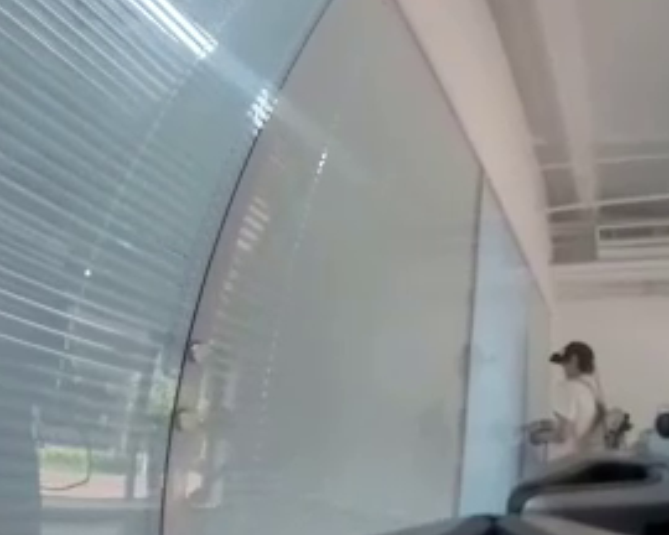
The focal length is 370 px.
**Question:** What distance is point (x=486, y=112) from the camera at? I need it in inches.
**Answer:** Approximately 65.0 inches.

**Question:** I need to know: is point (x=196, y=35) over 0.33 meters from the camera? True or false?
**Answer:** True.

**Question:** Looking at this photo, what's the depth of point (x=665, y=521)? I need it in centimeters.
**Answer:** Approximately 9.6 centimeters.

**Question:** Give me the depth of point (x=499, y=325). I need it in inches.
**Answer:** Approximately 64.5 inches.

